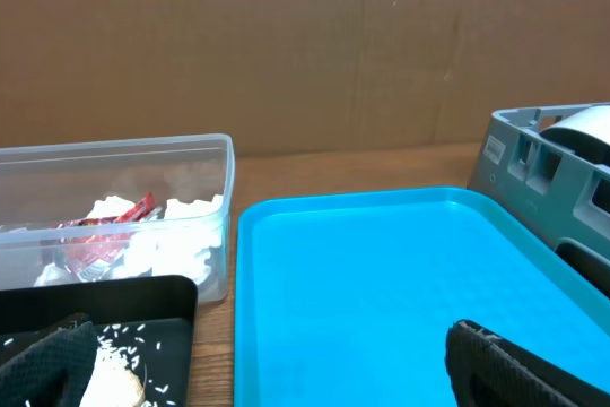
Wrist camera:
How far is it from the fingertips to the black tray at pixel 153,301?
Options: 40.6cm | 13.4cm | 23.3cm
23.3cm
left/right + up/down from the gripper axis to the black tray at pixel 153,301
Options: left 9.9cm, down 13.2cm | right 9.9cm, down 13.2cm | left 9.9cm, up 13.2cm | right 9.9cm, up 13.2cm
left 9.9cm, down 13.2cm
